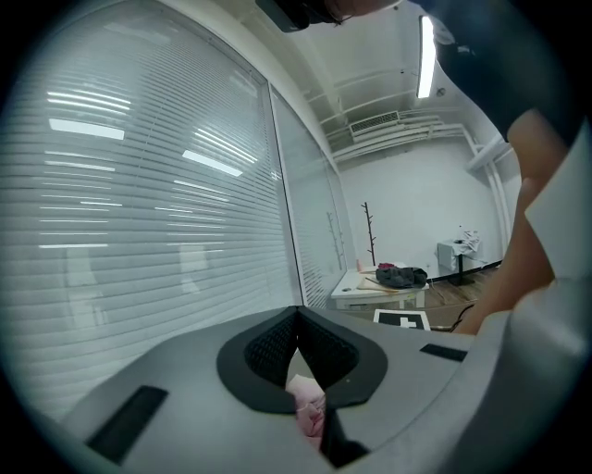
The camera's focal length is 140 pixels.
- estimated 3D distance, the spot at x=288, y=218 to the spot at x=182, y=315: 20.4 in
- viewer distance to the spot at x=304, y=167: 38.0 in
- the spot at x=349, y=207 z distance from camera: 100.6 in
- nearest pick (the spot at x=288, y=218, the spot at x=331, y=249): the spot at x=288, y=218
